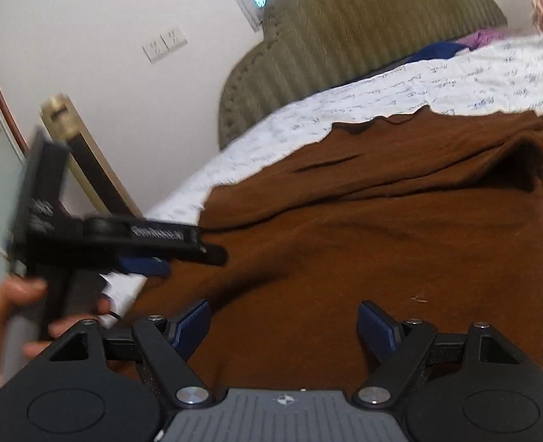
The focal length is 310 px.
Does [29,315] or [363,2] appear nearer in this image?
[29,315]

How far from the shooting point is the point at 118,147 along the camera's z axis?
3.695 feet

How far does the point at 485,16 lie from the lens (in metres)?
1.286

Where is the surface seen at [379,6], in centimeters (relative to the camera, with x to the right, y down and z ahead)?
(50.0, -103.0, 115.0)

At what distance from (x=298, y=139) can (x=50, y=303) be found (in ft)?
1.570

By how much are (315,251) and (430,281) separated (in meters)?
0.091

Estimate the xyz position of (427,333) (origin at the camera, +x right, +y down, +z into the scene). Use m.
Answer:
(0.047, 0.034, 0.081)

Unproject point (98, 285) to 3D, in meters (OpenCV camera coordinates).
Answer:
(-0.117, 0.042, 0.181)

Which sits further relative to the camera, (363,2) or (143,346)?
(363,2)

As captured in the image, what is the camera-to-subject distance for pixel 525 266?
0.394ft

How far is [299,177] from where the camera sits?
36.2cm

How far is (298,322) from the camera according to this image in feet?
0.572

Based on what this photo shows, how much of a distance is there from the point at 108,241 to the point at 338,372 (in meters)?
0.143

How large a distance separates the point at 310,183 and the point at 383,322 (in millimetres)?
243

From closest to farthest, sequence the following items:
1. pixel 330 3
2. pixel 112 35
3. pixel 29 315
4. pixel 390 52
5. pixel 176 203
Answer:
pixel 29 315, pixel 176 203, pixel 112 35, pixel 330 3, pixel 390 52

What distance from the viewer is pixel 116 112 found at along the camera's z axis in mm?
1084

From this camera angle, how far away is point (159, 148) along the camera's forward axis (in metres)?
1.174

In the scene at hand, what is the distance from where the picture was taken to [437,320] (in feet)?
0.427

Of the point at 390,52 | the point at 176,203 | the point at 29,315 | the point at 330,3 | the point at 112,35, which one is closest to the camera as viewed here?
the point at 29,315

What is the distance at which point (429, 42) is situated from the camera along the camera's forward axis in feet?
4.144

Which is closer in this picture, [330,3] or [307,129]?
[307,129]

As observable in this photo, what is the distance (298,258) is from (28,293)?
0.608 feet

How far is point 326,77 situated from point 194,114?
576 millimetres
